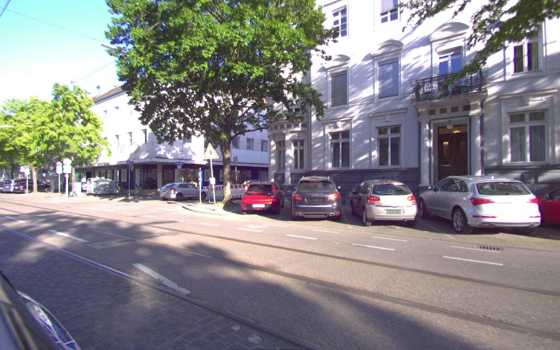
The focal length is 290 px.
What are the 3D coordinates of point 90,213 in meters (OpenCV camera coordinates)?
(-10.08, 2.08, 15.82)

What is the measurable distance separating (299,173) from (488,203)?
1259 centimetres

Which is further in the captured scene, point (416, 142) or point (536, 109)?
point (416, 142)

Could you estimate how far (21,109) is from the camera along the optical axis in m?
34.7

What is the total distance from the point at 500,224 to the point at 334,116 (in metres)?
11.0

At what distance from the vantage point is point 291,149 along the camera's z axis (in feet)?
64.4

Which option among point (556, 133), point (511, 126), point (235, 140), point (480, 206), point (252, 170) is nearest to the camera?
point (480, 206)

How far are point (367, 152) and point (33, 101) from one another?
42726mm

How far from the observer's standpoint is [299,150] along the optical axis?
64.6 ft

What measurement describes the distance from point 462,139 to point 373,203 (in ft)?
29.4

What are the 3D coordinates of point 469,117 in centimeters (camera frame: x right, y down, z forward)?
(863, -243, 1293)

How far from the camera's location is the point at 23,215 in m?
14.7

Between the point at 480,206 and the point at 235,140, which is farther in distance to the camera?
the point at 235,140

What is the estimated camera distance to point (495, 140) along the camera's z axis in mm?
12687

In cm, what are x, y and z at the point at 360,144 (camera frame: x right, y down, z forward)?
(477, -159, 1633)

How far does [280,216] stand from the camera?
1331 cm

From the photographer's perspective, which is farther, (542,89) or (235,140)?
(235,140)

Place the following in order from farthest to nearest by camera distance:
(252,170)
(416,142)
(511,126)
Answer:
(252,170) → (416,142) → (511,126)

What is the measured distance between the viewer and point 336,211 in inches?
410

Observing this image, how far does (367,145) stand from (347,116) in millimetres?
2095

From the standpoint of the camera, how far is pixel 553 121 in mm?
11605

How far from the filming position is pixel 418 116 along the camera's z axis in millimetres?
14579

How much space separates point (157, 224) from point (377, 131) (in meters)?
11.9
